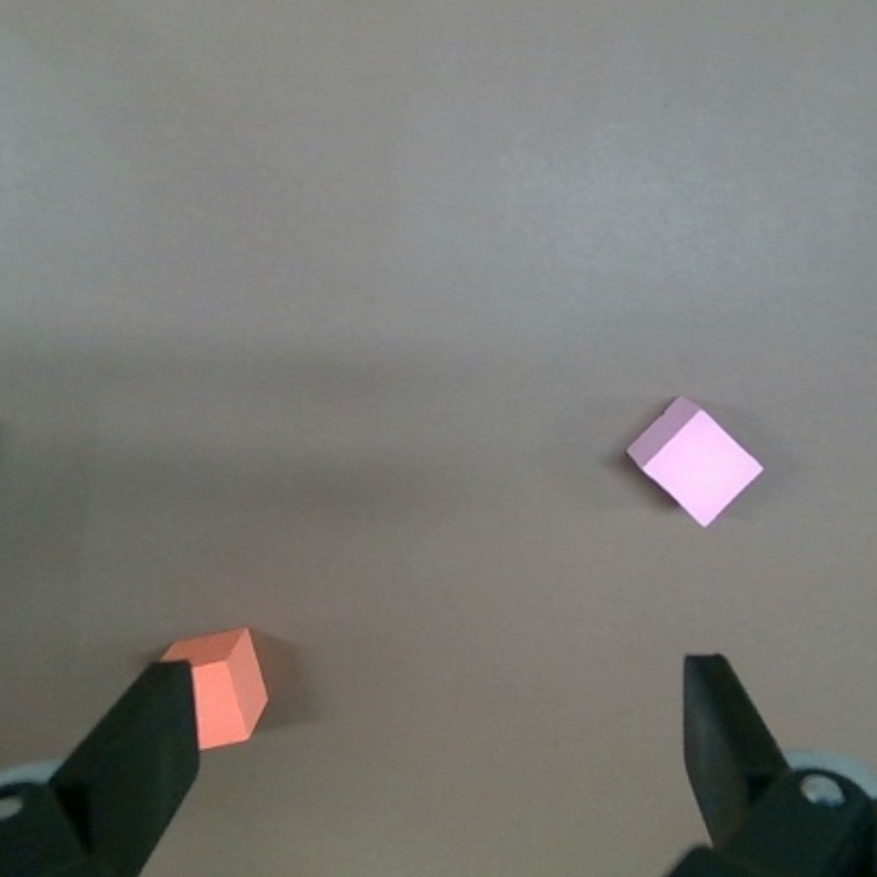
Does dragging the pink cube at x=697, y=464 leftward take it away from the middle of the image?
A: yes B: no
B
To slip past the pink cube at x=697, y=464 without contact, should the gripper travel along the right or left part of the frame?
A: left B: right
A
